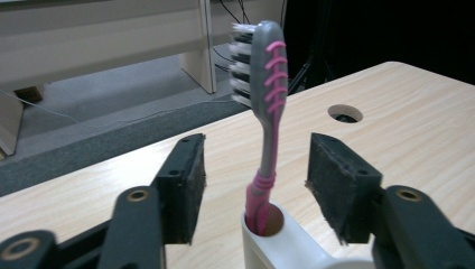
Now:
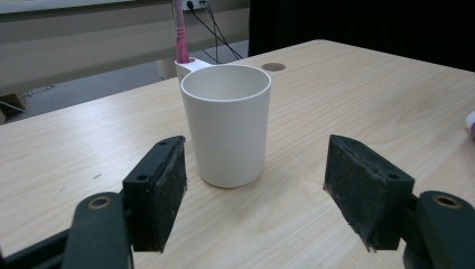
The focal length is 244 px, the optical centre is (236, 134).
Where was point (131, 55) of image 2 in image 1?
[151, 48]
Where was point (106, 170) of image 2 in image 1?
out of view
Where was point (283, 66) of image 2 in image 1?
[360, 114]
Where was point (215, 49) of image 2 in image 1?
hidden
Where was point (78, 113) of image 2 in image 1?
[74, 195]
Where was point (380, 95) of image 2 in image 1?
out of view
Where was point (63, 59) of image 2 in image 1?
[79, 52]
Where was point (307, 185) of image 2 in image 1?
out of view
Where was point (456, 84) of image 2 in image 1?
out of view
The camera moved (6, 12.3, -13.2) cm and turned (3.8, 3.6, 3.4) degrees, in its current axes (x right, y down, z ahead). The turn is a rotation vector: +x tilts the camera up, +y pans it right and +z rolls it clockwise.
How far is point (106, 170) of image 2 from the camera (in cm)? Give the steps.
Same point in image 1: out of view, so can't triangulate
Depth by eye ≈ 26.1 cm
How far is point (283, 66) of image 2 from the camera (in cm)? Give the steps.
Same point in image 1: (360, 114)
Lens distortion: small
Corrected for the turn = (360, 114) rotated by (-3.8, -3.6, -3.4) degrees = (340, 124)
Shift in y = 124 - 66 = 58 px
Pixels from centre = 124 - 134 = -10 px
Depth = (focal length × move down - pixels from centre × move ahead) / shift = (244 × 12.3 - (-10) × (-13.2)) / 58 = (3001.2 - 132) / 58 = 2869.2 / 58 = 49.5 cm
